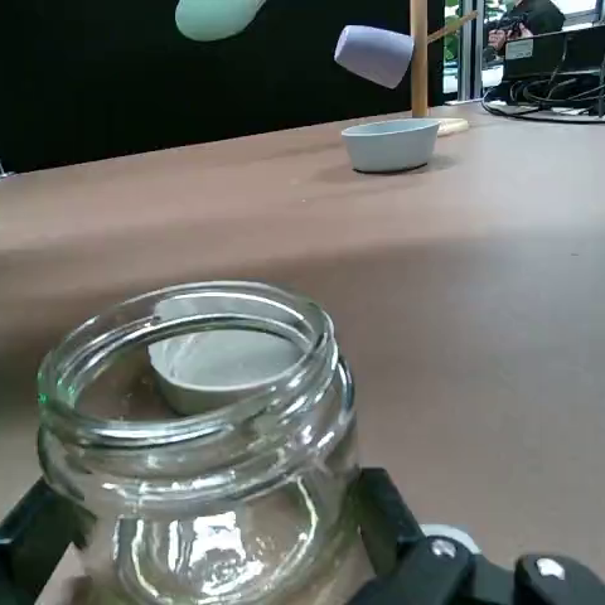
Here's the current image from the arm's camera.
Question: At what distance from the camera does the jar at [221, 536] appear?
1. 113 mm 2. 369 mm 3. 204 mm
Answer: 1

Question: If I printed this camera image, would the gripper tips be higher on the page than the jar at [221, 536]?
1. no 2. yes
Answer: 2

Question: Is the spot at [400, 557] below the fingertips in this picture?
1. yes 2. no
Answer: 1

